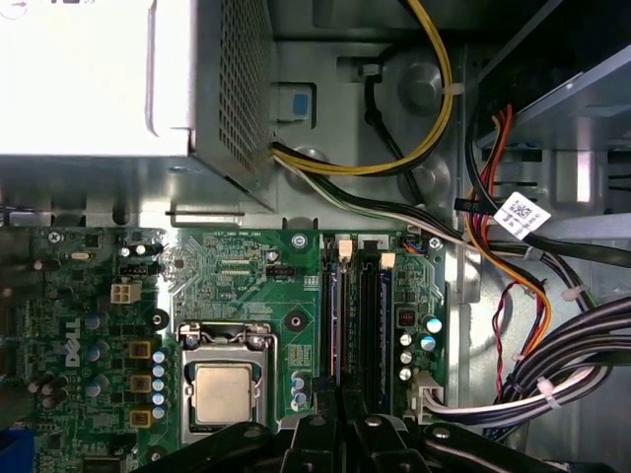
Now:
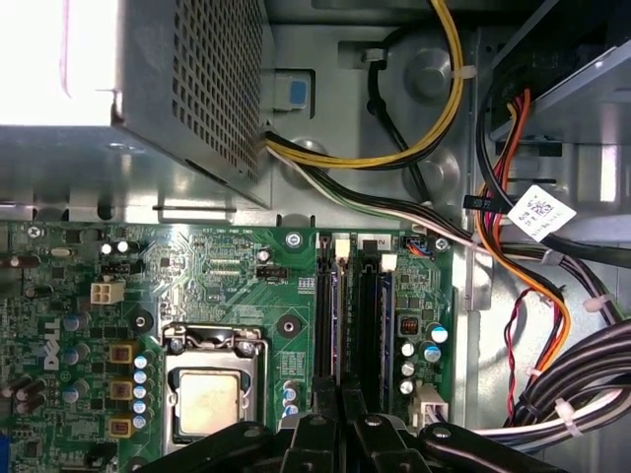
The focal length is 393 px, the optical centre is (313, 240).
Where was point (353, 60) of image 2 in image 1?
[351, 74]
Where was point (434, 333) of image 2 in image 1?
[429, 324]
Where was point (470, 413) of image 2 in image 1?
[463, 396]
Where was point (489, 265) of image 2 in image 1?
[478, 261]
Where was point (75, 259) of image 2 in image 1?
[93, 262]
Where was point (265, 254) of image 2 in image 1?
[274, 255]
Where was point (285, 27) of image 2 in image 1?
[288, 43]
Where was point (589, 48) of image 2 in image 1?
[560, 72]
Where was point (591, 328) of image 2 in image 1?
[568, 315]
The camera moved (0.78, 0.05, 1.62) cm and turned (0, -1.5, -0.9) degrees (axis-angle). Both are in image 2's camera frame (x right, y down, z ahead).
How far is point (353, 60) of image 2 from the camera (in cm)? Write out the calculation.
Same point in image 1: (351, 74)
Lens distortion: small
With the camera's turn undone = (351, 74) rotated by (0, 1.5, 0.9) degrees = (364, 74)
Shift in y = 74 − 60 = 14 px
Pixels from centre = 74 − 240 = -166 px
Depth = (focal length × move down − pixels from centre × move ahead) / shift = (393 × 0.05 − (-166) × 1.62) / 14 = (19.65 − (-268.92)) / 14 = 288.57 / 14 = 20.6 cm
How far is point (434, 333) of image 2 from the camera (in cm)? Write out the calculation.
Same point in image 1: (429, 324)
Lens distortion: small
With the camera's turn undone = (429, 324) rotated by (0, 1.5, 0.9) degrees = (439, 327)
Shift in y = 327 − 333 = -6 px, too small to triangulate
Depth ≈ 18.4 cm
